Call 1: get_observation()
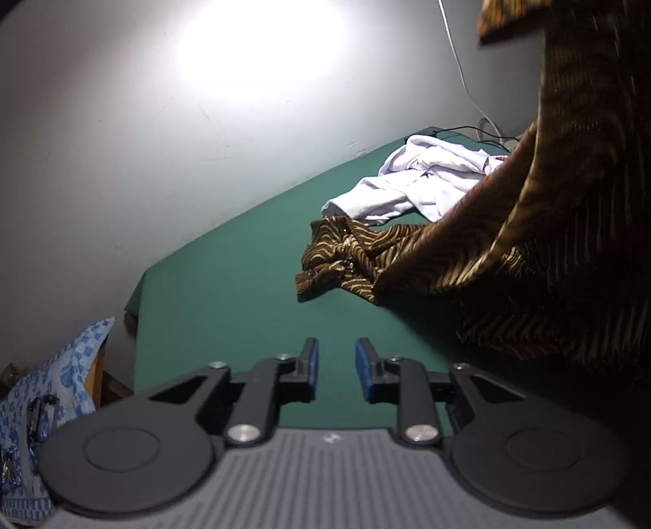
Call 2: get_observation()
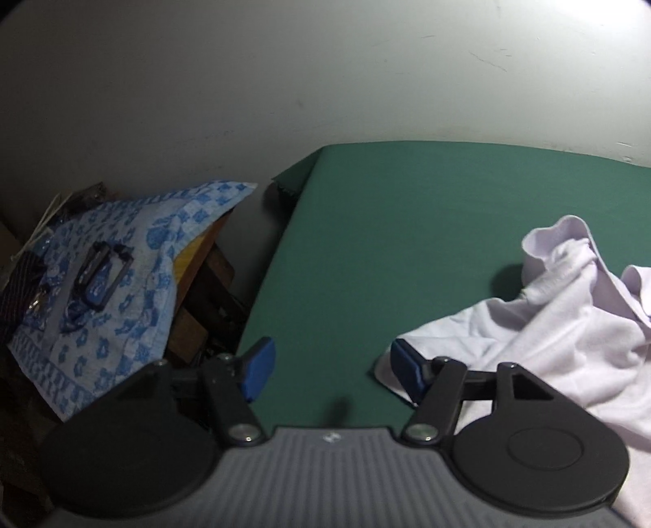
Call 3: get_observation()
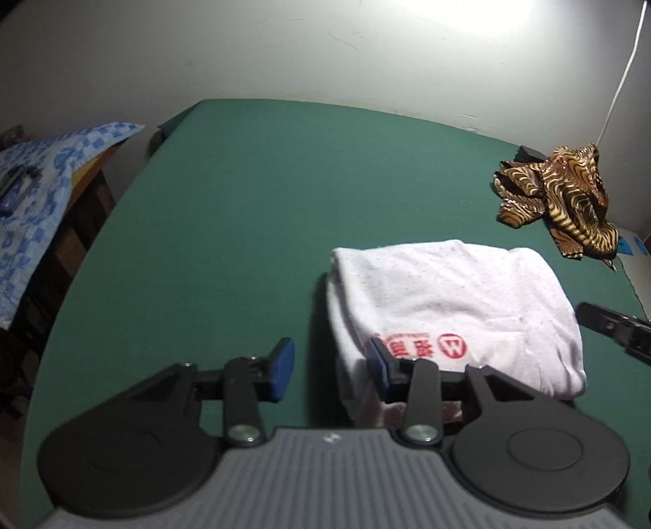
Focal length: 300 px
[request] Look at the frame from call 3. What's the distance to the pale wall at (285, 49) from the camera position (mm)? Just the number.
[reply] 430
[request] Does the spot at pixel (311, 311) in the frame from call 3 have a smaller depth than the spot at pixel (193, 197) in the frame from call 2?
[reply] yes
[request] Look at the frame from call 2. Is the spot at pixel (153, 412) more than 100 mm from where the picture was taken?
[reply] no
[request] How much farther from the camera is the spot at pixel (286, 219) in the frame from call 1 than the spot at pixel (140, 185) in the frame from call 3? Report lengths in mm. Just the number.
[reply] 192
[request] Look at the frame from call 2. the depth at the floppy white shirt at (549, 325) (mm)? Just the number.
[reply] 181
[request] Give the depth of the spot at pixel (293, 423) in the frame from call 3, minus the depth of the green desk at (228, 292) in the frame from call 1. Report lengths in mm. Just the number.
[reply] -264
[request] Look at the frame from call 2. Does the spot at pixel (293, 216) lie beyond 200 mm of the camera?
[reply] yes
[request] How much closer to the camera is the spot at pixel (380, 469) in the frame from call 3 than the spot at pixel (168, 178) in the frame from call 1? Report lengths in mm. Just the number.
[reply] 481
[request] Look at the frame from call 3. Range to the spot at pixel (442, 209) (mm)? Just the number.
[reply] 316
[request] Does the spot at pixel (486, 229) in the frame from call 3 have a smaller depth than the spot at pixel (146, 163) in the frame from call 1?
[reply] yes
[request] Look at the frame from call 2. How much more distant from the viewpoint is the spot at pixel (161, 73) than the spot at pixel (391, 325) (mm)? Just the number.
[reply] 144
